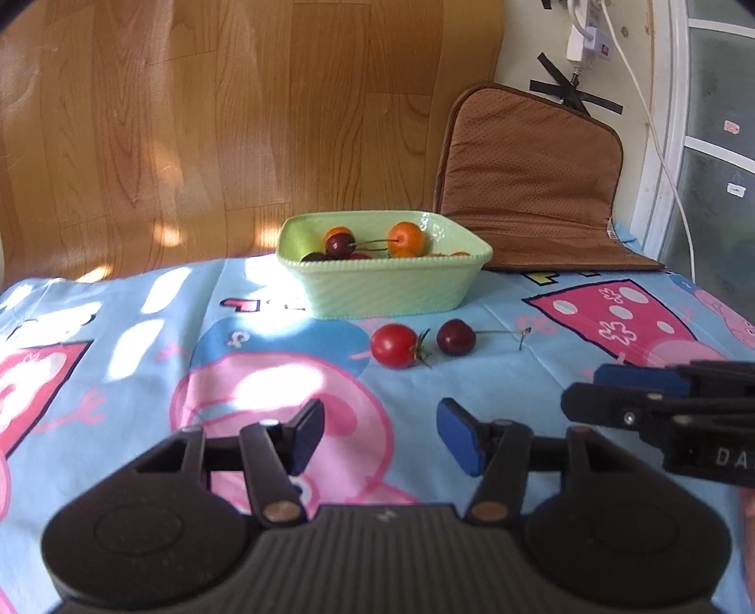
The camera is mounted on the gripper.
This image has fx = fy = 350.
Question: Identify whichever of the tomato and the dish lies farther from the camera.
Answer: The dish

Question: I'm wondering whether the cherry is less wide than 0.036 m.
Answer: Yes

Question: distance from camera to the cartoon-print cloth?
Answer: Approximately 0.22 m

